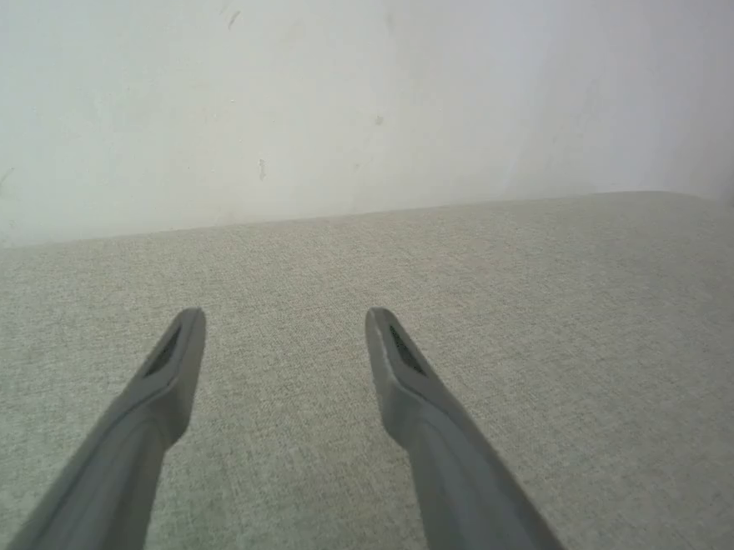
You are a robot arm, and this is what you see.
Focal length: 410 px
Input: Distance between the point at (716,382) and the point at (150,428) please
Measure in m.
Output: It comes to 0.215m.
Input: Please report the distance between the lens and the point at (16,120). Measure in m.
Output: The point at (16,120) sits about 0.287m away.
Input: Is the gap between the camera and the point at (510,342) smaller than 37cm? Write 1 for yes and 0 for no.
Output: 1
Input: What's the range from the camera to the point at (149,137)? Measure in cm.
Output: It's about 34.0cm away.
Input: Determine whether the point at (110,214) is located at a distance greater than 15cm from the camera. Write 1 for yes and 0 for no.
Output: 1
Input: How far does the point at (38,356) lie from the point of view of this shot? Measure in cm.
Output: 14.1cm from the camera.
